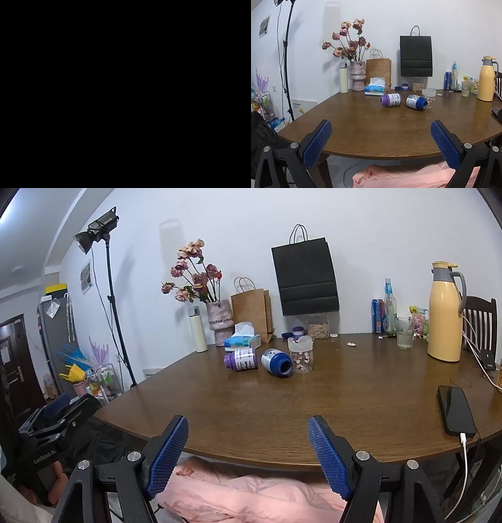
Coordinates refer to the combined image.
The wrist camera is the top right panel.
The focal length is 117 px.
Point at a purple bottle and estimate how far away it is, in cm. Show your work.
Location: (390, 99)
Edge pixels: (379, 101), (401, 99)
Size in pixels = √((401 - 379)² + (101 - 99)²) = 22 px
True size ≈ 10.5 cm
Distance from the camera = focal length · true size / size in pixels = 117 · 10.5 / 22 = 55.8 cm
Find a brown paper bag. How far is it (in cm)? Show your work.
Location: (379, 70)
Edge pixels: (365, 70), (391, 70)
Size in pixels = 391 - 365 = 26 px
True size ≈ 21.2 cm
Distance from the camera = focal length · true size / size in pixels = 117 · 21.2 / 26 = 95.4 cm
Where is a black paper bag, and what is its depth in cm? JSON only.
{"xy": [415, 56], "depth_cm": 84.1}
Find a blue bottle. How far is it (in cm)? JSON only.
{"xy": [416, 102], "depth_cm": 50.5}
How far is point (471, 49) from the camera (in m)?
0.889
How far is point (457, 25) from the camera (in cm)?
85.8
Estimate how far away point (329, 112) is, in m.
0.489
